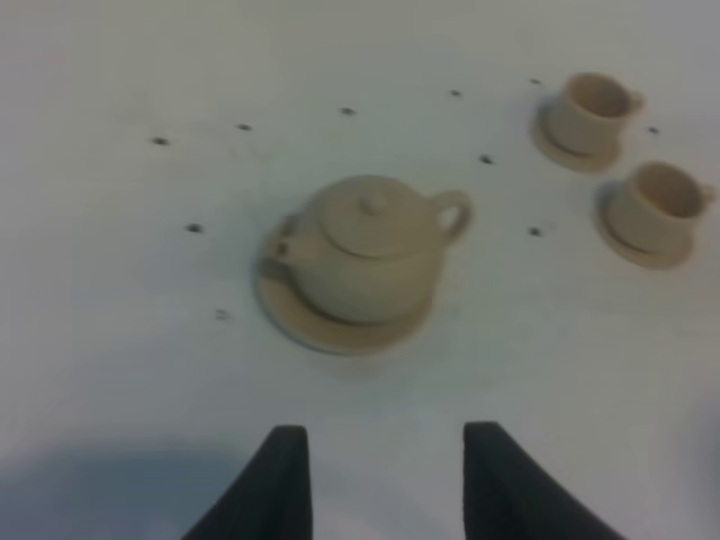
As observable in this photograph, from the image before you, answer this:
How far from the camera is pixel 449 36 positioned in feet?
1.752

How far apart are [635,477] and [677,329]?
4.35 inches

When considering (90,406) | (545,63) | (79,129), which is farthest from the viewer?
(545,63)

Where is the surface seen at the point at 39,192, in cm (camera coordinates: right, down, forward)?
(-16.8, -4.1, 35.6)

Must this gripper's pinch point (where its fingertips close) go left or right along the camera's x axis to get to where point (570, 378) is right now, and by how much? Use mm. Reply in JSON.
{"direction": "right", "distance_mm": 110}

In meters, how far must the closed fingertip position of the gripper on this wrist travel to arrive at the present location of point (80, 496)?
0.204

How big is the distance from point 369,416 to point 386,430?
10 mm

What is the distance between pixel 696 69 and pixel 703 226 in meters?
0.195

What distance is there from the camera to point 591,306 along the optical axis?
0.413 meters

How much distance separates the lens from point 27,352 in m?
0.306

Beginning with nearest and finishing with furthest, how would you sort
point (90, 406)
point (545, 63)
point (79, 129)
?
point (90, 406) < point (79, 129) < point (545, 63)

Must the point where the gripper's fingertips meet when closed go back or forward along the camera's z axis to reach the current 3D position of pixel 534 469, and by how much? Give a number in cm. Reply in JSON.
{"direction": "back", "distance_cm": 2.7}

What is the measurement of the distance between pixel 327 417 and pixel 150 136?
19.5cm

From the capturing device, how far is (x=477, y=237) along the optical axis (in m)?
0.422

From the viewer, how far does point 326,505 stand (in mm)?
300

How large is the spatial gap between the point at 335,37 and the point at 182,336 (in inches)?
10.69

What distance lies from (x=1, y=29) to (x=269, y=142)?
18.0 centimetres

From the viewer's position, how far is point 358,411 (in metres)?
0.330

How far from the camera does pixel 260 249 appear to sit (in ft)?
1.206

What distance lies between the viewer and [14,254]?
0.332 meters

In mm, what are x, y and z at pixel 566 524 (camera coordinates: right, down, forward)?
(24, 31, 84)

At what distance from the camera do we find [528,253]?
0.423 m

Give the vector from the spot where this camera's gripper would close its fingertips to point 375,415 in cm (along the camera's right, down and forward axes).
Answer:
(0.1, 3.9, 20.8)

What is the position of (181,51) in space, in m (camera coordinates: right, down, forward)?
(-0.120, -0.144, 0.447)

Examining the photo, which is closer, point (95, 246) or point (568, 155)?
point (95, 246)
